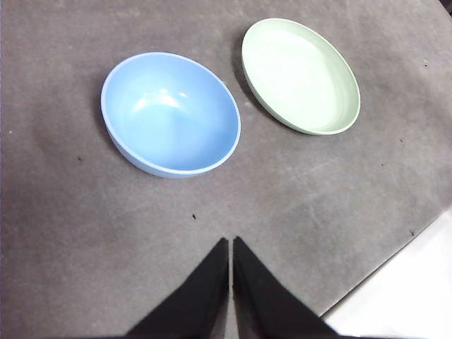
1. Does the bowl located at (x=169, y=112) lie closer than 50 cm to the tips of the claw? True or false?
true
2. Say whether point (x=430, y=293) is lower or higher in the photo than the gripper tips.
lower
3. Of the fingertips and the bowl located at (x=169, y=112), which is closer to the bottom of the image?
the fingertips
